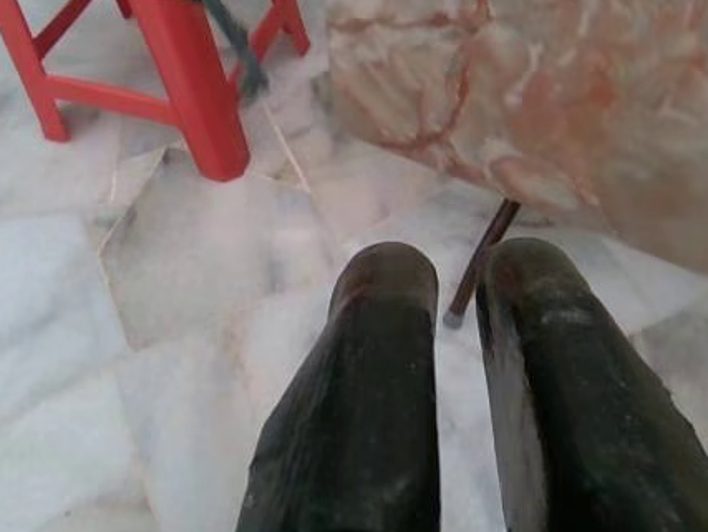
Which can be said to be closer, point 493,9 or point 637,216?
point 493,9

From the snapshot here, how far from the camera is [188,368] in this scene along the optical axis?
888 millimetres

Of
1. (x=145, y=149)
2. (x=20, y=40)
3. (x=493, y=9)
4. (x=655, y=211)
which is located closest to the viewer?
(x=493, y=9)

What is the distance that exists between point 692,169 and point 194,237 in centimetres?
68.6

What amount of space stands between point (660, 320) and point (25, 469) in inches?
32.57

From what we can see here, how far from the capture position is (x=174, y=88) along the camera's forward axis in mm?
904

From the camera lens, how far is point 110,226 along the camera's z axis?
1.01 m

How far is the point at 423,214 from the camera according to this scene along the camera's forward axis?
0.99 metres

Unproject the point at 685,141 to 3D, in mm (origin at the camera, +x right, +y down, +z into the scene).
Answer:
(279, -105, 537)

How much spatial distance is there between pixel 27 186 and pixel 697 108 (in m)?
0.95

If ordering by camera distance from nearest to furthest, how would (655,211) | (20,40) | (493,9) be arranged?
(493,9)
(655,211)
(20,40)

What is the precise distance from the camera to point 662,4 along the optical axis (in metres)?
0.46

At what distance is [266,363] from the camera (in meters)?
0.88

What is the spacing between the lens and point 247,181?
1.04m

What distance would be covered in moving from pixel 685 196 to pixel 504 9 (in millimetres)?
237

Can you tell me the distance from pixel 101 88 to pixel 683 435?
3.369ft

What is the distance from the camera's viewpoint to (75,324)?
3.066 ft

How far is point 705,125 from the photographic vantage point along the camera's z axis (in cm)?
51.5

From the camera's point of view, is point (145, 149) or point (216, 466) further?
point (145, 149)

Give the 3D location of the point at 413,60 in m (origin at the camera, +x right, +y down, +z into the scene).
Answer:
(0.056, -0.196, 0.625)

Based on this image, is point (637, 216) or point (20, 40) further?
point (20, 40)

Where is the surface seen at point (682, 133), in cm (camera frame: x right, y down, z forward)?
(27.5, -11.2, 53.3)

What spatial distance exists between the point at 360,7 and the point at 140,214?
54.8 cm
